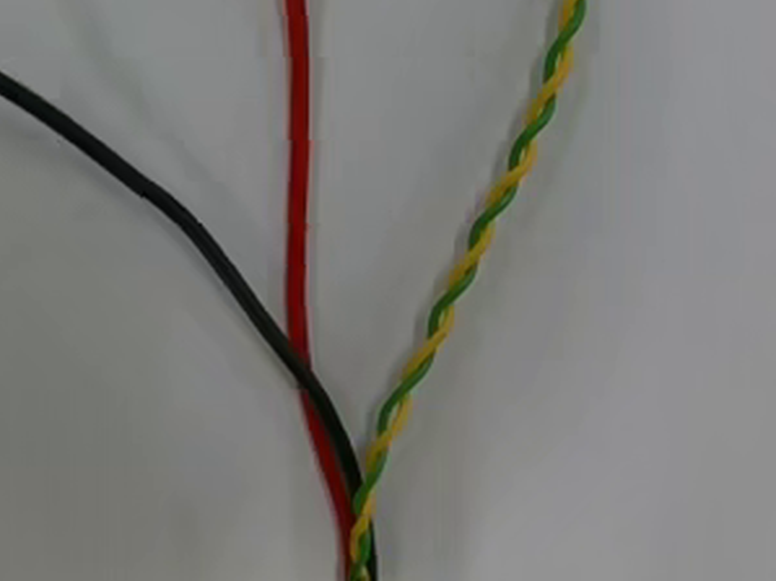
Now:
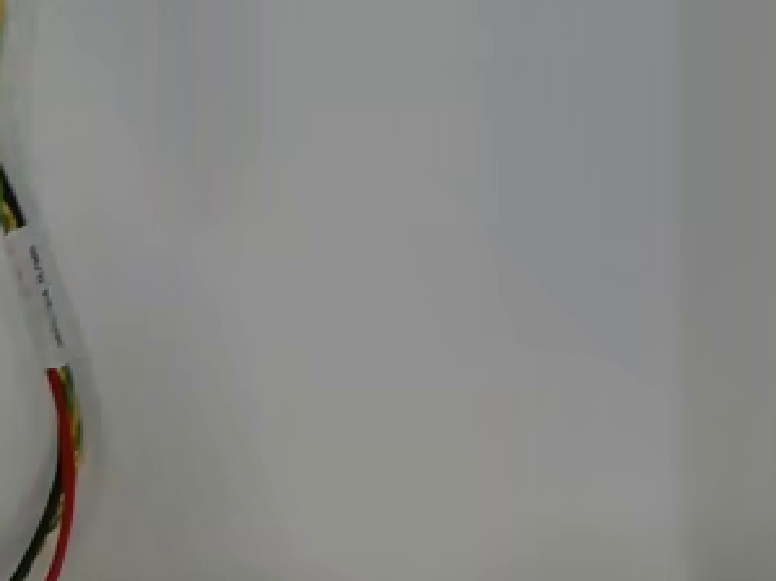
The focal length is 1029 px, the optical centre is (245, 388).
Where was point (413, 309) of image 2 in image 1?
out of view
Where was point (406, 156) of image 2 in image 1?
out of view
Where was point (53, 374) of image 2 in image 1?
out of view
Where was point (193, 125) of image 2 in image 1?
[644, 513]
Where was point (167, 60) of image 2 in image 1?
[638, 431]
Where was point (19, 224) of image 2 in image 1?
out of view
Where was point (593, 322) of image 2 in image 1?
out of view
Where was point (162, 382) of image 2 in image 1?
out of view
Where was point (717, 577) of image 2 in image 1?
out of view
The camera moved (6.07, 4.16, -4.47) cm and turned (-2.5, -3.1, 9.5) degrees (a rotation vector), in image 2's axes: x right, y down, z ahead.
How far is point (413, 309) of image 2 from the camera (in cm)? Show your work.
Same point in image 1: out of view, so can't triangulate
Estimated depth: about 16.9 cm
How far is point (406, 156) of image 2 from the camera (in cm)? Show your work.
Same point in image 1: out of view, so can't triangulate
Estimated depth: about 16.0 cm
